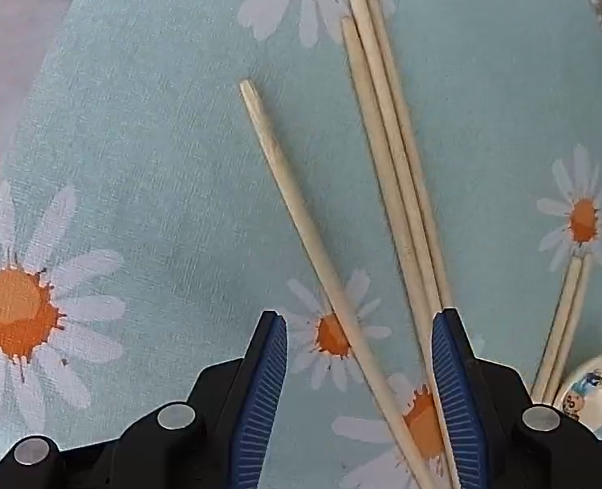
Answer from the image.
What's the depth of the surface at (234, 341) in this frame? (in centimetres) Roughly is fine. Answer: I'd estimate 13 cm.
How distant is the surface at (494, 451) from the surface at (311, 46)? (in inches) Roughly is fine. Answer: Somewhere around 5 in.
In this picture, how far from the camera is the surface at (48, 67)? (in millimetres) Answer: About 112 mm from the camera.
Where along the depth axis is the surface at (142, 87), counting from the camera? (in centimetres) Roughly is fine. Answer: I'd estimate 12 cm.
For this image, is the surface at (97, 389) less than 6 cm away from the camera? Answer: No.
